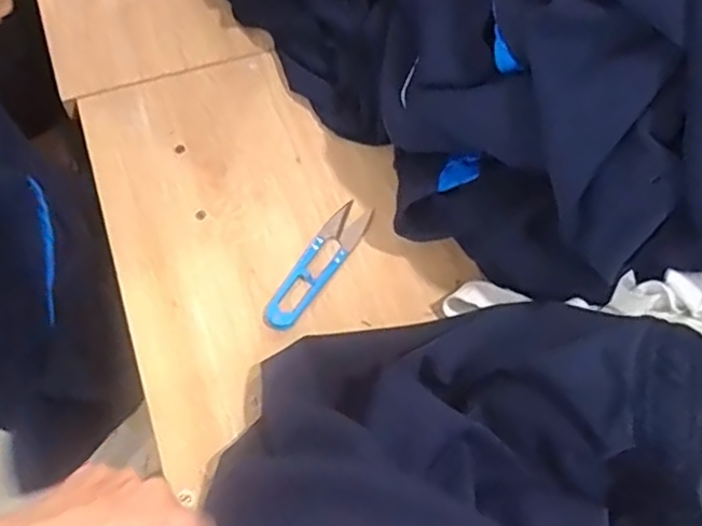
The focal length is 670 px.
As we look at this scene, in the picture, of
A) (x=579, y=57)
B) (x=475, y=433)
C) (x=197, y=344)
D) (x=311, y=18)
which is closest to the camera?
(x=579, y=57)

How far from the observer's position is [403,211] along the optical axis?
0.477 meters

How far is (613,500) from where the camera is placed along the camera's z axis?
1.348 feet

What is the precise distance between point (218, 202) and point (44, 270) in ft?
0.494

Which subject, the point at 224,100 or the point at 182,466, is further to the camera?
the point at 224,100

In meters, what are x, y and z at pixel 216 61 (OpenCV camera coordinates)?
(-0.119, -0.177, 0.586)

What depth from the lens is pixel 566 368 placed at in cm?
40.6

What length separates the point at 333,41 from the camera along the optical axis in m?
0.543

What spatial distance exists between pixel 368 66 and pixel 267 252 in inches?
6.46

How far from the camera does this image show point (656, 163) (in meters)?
0.349

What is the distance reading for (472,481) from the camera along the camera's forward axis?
39.5 cm

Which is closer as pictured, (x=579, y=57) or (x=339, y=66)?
(x=579, y=57)

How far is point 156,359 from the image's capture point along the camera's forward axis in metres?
0.460

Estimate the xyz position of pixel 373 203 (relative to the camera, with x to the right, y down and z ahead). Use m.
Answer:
(0.018, -0.047, 0.528)

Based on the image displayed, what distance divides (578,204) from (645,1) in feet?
0.348

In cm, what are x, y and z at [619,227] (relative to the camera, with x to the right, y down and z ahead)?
(14.4, -1.9, 36.8)

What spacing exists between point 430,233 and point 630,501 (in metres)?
0.206

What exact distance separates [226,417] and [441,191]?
0.210 m

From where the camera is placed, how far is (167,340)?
46.8cm

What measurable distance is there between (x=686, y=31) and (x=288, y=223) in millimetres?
292

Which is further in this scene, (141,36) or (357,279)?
(141,36)

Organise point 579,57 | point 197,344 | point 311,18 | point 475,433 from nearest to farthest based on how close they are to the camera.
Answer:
point 579,57
point 475,433
point 197,344
point 311,18

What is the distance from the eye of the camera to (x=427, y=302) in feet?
1.618
